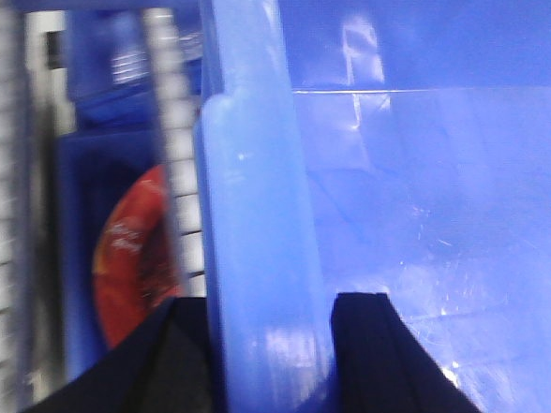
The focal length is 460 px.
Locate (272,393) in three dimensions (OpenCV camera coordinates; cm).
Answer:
(-0.1, 3.2, 8.2)

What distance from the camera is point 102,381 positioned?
2.98 inches

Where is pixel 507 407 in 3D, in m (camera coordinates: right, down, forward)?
(0.134, 0.117, 0.277)

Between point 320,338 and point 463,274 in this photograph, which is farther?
point 463,274

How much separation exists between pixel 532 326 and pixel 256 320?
269mm

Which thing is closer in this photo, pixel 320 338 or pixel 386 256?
pixel 320 338

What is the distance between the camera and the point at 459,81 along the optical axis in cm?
32.7

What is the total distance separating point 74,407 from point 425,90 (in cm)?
31.1

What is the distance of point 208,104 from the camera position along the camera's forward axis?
9.5 cm

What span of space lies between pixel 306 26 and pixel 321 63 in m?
0.035

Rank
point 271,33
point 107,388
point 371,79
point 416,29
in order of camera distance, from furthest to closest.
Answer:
point 371,79
point 416,29
point 271,33
point 107,388

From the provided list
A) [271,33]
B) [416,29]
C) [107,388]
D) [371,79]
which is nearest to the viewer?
[107,388]

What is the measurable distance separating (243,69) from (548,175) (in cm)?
30.3

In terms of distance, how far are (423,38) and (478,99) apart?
0.081 m

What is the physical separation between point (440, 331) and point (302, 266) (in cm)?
22.4

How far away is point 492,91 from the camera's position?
338 millimetres

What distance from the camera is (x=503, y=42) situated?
0.962ft

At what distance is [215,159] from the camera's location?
91mm

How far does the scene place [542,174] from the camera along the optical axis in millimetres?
328

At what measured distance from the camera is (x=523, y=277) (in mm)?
302

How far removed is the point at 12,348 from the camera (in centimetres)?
32.0

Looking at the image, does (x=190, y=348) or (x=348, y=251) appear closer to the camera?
(x=190, y=348)

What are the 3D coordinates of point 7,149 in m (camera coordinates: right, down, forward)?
(-0.233, -0.050, 0.400)
